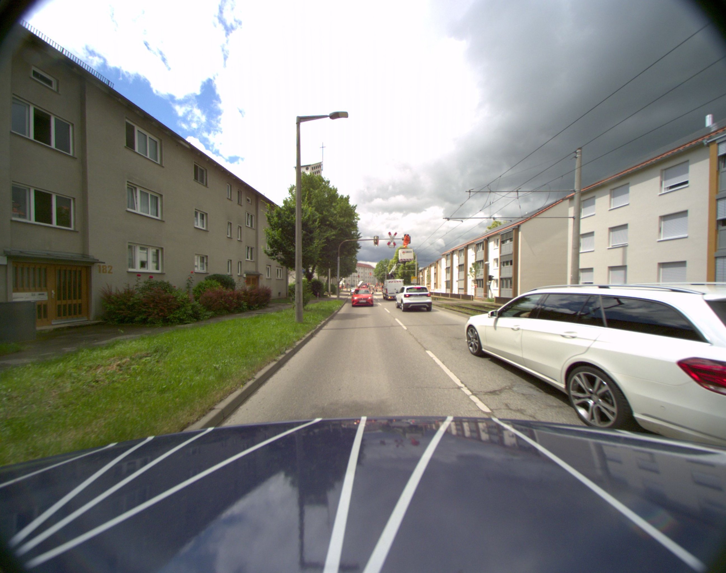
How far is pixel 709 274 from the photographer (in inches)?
470

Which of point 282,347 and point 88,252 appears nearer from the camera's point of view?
point 282,347

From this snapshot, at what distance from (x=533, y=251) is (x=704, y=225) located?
14819 millimetres

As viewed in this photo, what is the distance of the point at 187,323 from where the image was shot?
10281mm

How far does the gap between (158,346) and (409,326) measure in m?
7.95

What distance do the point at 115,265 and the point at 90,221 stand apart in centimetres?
176

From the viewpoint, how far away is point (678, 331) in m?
2.13

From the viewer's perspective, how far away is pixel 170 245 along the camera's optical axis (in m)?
12.9

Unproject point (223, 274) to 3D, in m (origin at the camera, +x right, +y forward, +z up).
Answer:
(-9.41, 17.05, 1.00)

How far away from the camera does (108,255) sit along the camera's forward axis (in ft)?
33.0

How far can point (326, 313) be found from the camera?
13460mm

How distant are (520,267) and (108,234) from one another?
32.2 metres

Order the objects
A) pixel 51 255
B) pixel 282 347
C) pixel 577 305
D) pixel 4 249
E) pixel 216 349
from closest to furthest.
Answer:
pixel 577 305 → pixel 216 349 → pixel 282 347 → pixel 4 249 → pixel 51 255

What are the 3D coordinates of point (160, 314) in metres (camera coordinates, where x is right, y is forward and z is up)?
(-7.62, 9.55, -0.93)

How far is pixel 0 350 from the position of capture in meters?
6.21

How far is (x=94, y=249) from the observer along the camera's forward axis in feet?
31.4

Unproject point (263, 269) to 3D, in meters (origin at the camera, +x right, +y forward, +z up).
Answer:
(-8.79, 22.24, 1.70)

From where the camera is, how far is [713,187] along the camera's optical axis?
11.8 metres

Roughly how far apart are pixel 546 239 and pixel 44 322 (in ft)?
118

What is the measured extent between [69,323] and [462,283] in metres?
43.8

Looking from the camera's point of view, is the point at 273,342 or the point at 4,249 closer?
the point at 273,342

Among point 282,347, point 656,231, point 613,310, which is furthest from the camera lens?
point 656,231

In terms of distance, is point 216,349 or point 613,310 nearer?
point 613,310
